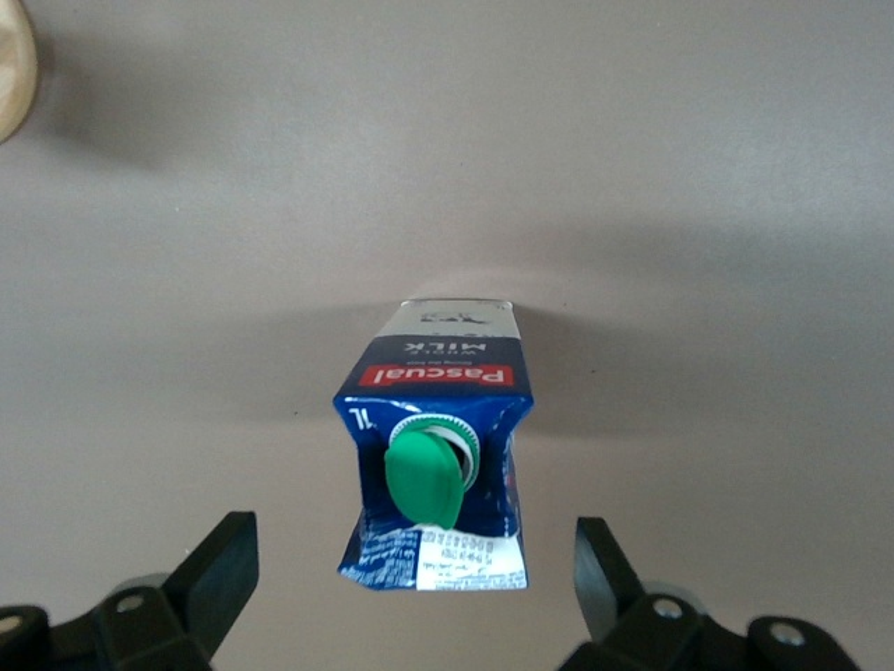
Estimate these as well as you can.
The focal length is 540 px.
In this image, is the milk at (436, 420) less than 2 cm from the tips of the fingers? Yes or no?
no

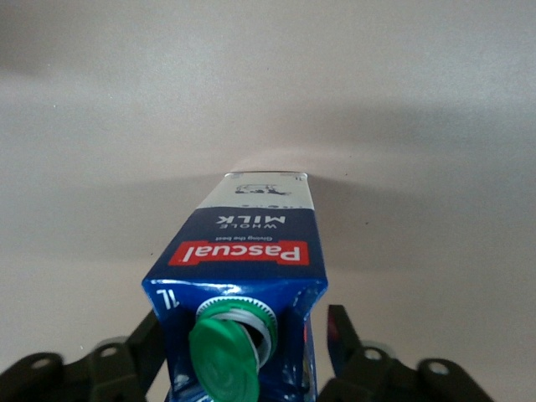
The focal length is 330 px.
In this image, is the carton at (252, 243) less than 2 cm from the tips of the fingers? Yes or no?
no

